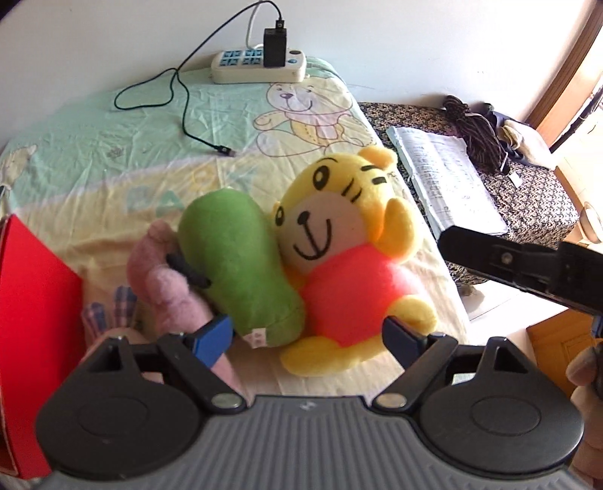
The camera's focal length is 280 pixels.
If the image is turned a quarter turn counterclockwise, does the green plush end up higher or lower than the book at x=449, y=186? lower
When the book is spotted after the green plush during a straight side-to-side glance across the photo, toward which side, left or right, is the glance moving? right
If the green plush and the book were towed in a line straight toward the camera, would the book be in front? no
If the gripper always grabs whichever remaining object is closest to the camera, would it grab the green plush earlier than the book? yes
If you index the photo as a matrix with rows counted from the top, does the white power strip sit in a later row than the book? no
